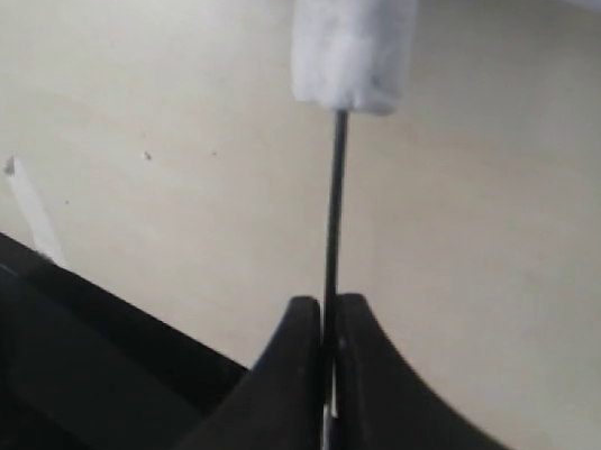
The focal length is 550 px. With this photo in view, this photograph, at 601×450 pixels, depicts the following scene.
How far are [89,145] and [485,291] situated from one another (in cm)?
19.4

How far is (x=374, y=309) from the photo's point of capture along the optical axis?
0.213 m

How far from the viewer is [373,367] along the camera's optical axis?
0.087 metres

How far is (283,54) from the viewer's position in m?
0.195

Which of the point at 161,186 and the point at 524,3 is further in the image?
the point at 161,186

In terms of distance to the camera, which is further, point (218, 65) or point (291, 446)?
point (218, 65)

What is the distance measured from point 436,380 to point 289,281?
6.9 centimetres

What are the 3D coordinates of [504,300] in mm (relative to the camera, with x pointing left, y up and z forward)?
(-67, -25, 183)

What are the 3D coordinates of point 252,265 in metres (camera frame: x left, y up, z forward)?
(0.021, -0.017, 0.240)

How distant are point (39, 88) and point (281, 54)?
145 millimetres

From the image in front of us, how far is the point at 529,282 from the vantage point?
6.93 inches

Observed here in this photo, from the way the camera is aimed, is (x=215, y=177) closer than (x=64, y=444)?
Yes

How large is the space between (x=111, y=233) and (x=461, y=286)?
0.585 feet

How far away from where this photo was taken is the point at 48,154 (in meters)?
0.290

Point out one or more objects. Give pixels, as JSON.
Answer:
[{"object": "skewer", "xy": [335, 191]}]

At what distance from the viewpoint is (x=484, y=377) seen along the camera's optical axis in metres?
0.198

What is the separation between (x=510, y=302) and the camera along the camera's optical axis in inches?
7.17

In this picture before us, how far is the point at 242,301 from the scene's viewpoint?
25.1 centimetres
